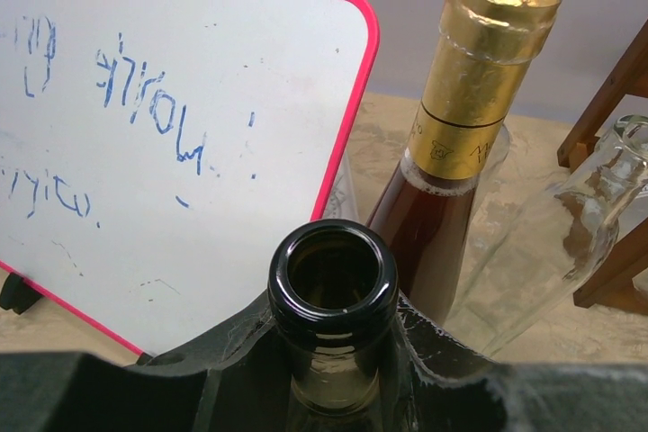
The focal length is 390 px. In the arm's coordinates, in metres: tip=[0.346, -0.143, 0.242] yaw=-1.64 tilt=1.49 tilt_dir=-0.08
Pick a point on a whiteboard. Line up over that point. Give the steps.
Whiteboard: at (162, 110)
Where the gripper would land: (325, 411)
Error right in the picture ≈ -0.122 m
Error up in the picture ≈ 0.151 m
Picture right, in the arm's axes = (cos(yaw), sin(yaw)) = (cos(-1.64), sin(-1.64)) = (-0.069, -0.998)
Picture up, in the arm's axes = (-sin(yaw), cos(yaw)) = (0.998, -0.069)
Move = error right · picture right + error up · picture up = -0.122 · (-0.069, -0.998) + 0.151 · (0.998, -0.069) = (0.159, 0.111) m
Target = tip + move = (0.346, -0.143) + (0.159, 0.111) = (0.505, -0.032) m
Length of the move = √(0.159² + 0.111²) = 0.194 m
Lined up already (within 0.02 m)? 0.194 ≥ 0.02, so no
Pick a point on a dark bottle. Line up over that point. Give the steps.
Dark bottle: at (331, 287)
Where the gripper would land: (325, 411)
Error right in the picture ≈ -0.002 m
Error up in the picture ≈ -0.015 m, after correcting for the viewing angle (in raw pixels, the point is above the landing spot)
Picture right, in the arm's axes = (cos(yaw), sin(yaw)) = (cos(-1.64), sin(-1.64)) = (-0.069, -0.998)
Picture up, in the arm's axes = (-sin(yaw), cos(yaw)) = (0.998, -0.069)
Move = error right · picture right + error up · picture up = -0.002 · (-0.069, -0.998) + (-0.015) · (0.998, -0.069) = (-0.015, 0.003) m
Target = tip + move = (0.346, -0.143) + (-0.015, 0.003) = (0.331, -0.140) m
Length of the move = √((-0.015)² + 0.003²) = 0.015 m
Lined up already (within 0.02 m)? 0.015 < 0.02, so yes
